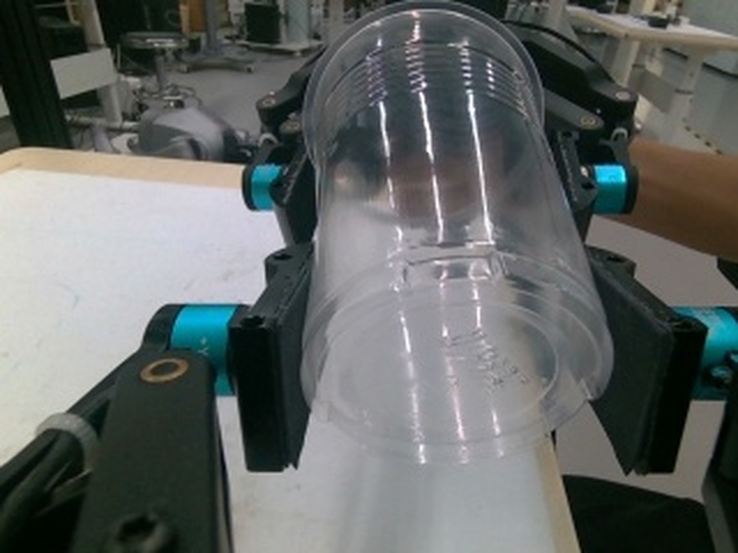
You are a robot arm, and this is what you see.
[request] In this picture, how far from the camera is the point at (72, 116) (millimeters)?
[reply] 2547 millimeters
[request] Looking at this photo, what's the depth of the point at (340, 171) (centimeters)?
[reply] 10.2 centimeters
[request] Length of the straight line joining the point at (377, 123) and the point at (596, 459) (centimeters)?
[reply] 101.8 centimeters
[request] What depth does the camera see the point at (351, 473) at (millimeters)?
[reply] 253 millimeters
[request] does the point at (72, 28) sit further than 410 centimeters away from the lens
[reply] no
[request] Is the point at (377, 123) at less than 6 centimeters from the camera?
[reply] no
